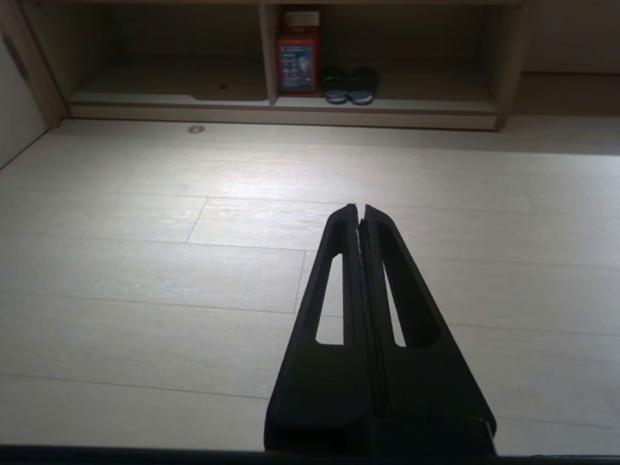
### Depth to the shoe shelf at pixel (282, 116), please. (Unit: cm) Format: JSON
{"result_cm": 153.8}

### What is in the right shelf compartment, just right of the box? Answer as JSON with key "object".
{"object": "pair of dark slippers"}

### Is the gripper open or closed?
Closed, or nearly so

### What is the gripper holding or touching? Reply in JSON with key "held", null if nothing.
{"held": null}

